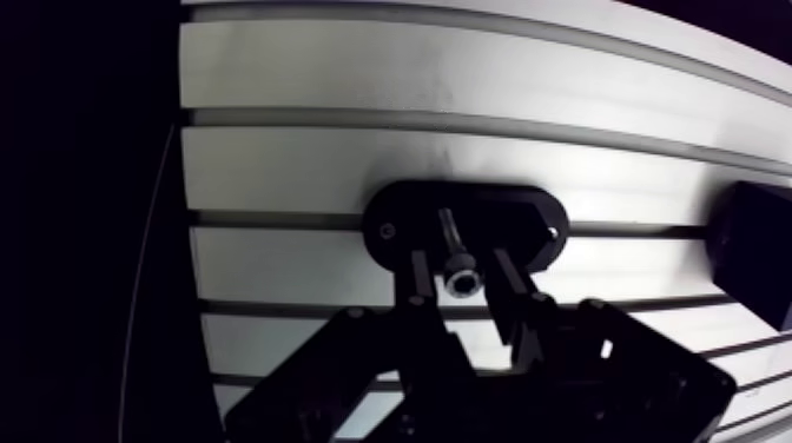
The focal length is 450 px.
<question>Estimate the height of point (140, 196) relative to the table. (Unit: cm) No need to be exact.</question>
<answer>~0 centimeters</answer>
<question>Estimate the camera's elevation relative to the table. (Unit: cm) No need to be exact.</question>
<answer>~21 centimeters</answer>
